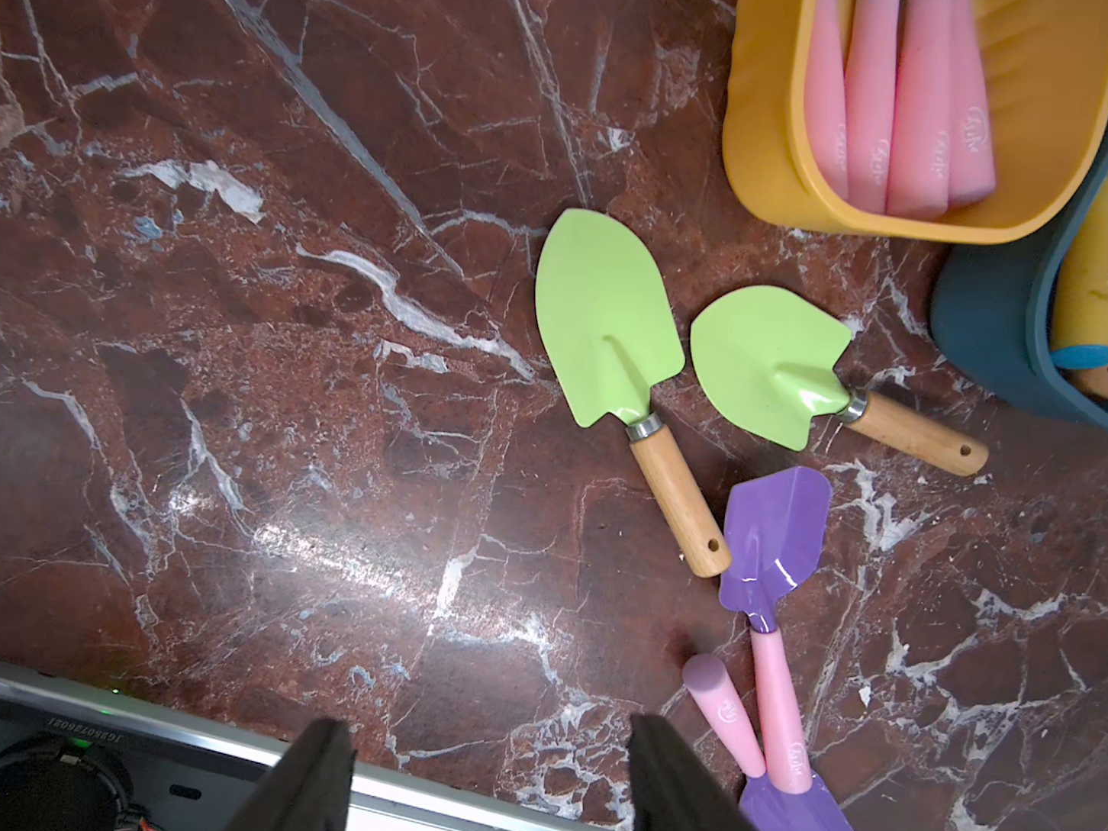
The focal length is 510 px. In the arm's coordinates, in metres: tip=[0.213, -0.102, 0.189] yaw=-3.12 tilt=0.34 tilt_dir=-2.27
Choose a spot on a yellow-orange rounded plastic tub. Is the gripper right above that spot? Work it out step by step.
Yellow-orange rounded plastic tub: at (1051, 43)
Where the gripper would land: (408, 478)
Gap right in the picture ~ 0.305 m
Gap up in the picture ~ 0.192 m
Picture right, in the arm's axes = (cos(yaw), sin(yaw)) = (cos(-3.12), sin(-3.12)) = (-1.000, -0.022)
Picture up, in the arm's axes = (-sin(yaw), cos(yaw)) = (0.022, -1.000)
Move = gap right * picture right + gap up * picture up = 0.305 * (-1.000, -0.022) + 0.192 * (0.022, -1.000) = (-0.301, -0.199) m
Goal = tip + move = (0.213, -0.102) + (-0.301, -0.199) = (-0.088, -0.301) m
Distance to move = sqrt((-0.301)**2 + (-0.199)**2) = 0.361 m
Lined up (within 0.02 m)? 0.361 >= 0.02, so no
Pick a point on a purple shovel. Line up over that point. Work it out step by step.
Purple shovel: at (777, 510)
Where the gripper would land: (408, 478)
Gap right in the picture ~ 0.208 m
Gap up in the picture ~ -0.027 m
Picture right, in the arm's axes = (cos(yaw), sin(yaw)) = (cos(-3.12), sin(-3.12)) = (-1.000, -0.022)
Picture up, in the arm's axes = (-sin(yaw), cos(yaw)) = (0.022, -1.000)
Move = gap right * picture right + gap up * picture up = 0.208 * (-1.000, -0.022) + (-0.027) * (0.022, -1.000) = (-0.209, 0.022) m
Goal = tip + move = (0.213, -0.102) + (-0.209, 0.022) = (0.004, -0.080) m
Distance to move = sqrt((-0.209)**2 + 0.022**2) = 0.210 m
Lined up before moving (within 0.02 m)? 0.210 >= 0.02, so no
